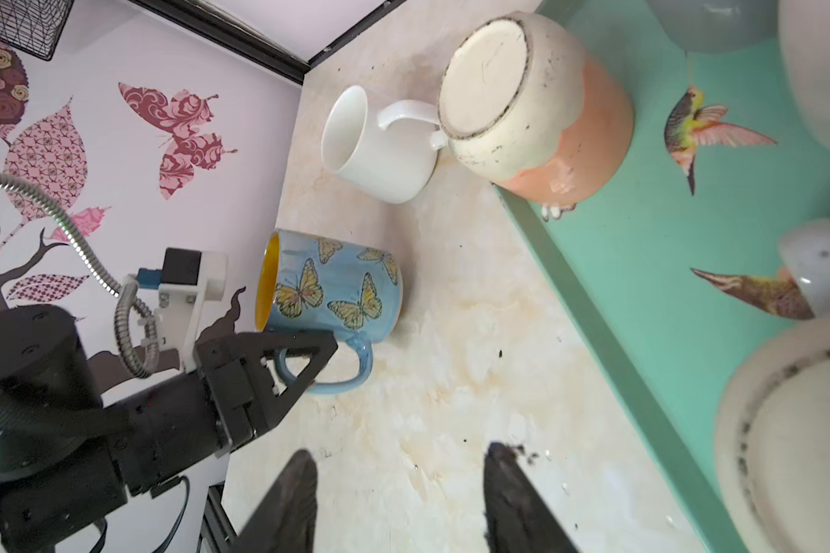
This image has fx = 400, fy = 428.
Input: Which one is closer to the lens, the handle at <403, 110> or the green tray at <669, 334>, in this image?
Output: The green tray
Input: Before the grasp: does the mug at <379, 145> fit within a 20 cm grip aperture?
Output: Yep
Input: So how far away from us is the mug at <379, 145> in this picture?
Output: 35.1 cm
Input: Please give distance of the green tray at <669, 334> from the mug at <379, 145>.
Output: 24.5 cm
